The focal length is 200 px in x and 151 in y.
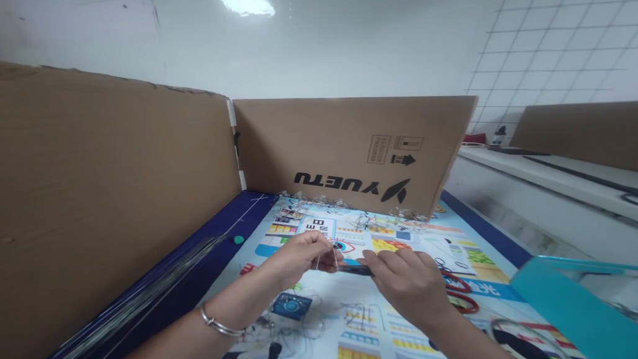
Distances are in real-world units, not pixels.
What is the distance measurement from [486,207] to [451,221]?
30.8 cm

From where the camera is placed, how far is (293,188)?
71.9 centimetres

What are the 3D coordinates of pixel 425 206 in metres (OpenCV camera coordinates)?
(0.305, 0.104, 0.627)

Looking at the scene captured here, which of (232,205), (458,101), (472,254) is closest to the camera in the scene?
(458,101)

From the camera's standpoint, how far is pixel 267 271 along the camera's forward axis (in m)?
0.255

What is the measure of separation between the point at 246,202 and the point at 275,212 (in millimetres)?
154

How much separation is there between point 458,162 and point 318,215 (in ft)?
2.743

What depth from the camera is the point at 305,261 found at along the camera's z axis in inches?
10.89

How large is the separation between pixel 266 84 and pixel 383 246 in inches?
45.13

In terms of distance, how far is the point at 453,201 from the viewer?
36.10 inches

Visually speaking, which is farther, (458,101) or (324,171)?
(324,171)

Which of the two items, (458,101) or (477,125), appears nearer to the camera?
(458,101)

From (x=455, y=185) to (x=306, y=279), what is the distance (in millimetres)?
934

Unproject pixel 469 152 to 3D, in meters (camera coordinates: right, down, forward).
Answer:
(0.654, -0.160, 0.942)

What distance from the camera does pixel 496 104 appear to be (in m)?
1.048

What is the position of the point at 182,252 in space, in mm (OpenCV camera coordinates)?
(-314, 222, 432)

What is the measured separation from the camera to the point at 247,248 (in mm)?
465

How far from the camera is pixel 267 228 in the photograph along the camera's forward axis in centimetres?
54.7

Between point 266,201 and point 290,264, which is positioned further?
point 266,201

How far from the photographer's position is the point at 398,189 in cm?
62.2

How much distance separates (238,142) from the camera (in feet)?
2.263

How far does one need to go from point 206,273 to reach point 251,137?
52.0 centimetres

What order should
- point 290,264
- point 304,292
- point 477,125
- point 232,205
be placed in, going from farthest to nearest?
point 477,125 → point 232,205 → point 304,292 → point 290,264
